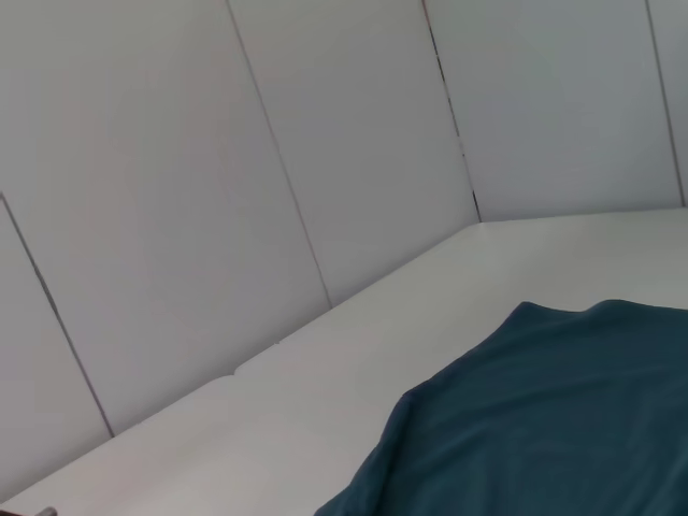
Can you tell how far point (x=108, y=125) is from the camera, in inches? Leave out the unit.
Answer: 32.8
depth of point (x=20, y=483)
I need it in inches. Leave out the unit.
Answer: 31.5
How far is point (x=108, y=125) away from point (x=403, y=302), in inches? Leave out the unit.
Answer: 18.6
Report the depth value at point (x=259, y=497). I need it in inches. Leave out the unit.
Answer: 23.4
